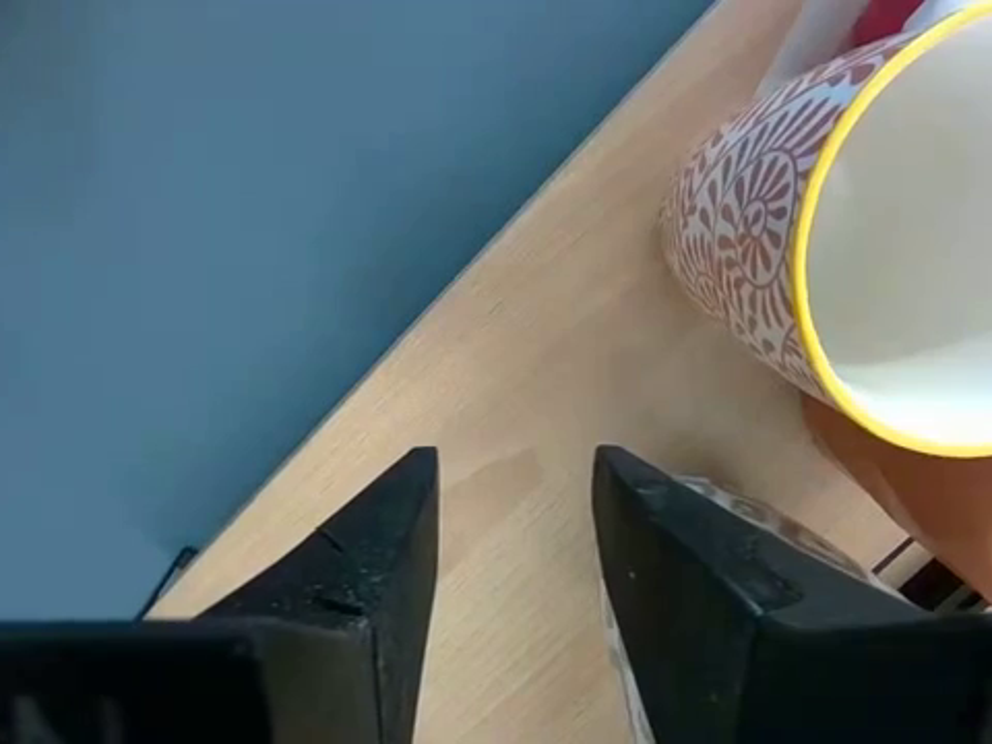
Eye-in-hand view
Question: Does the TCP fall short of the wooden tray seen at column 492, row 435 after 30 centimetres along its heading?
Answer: nope

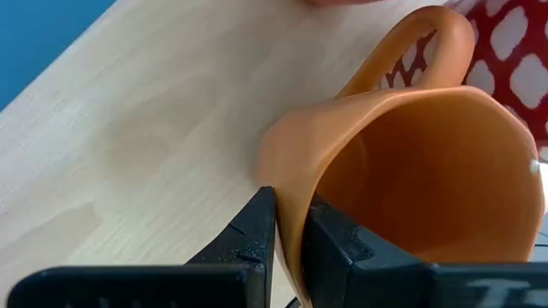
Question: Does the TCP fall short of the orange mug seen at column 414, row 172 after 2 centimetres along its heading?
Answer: yep

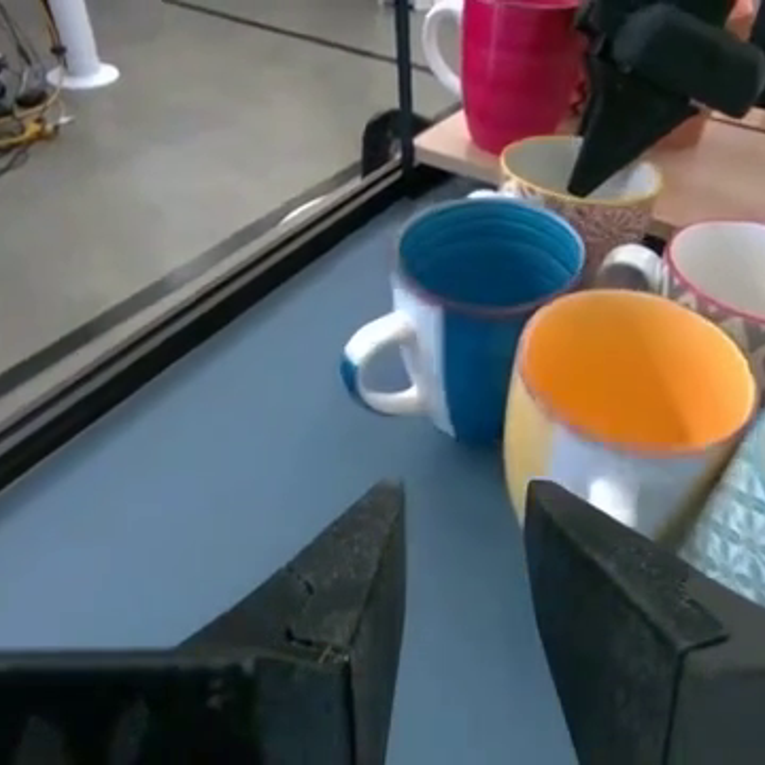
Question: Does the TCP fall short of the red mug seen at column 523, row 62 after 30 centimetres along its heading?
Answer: yep

